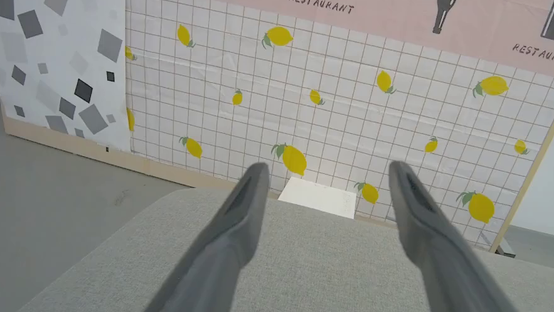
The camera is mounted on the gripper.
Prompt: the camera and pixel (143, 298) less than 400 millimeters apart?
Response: yep

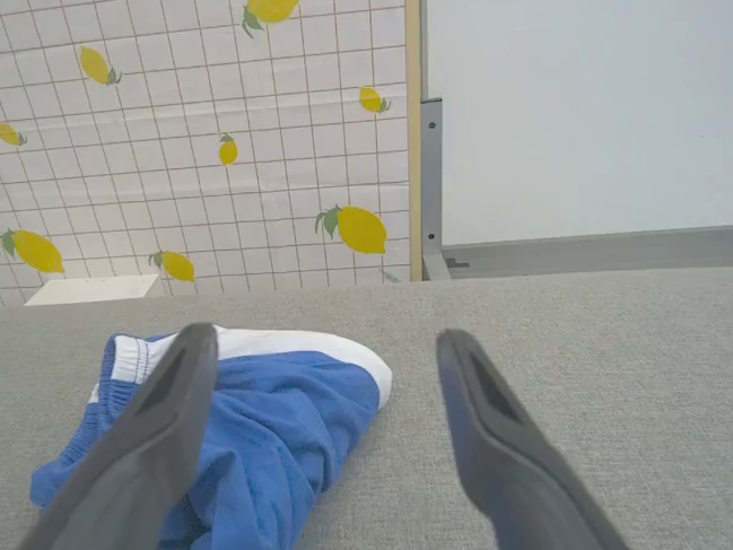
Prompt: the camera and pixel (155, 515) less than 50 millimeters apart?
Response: nope

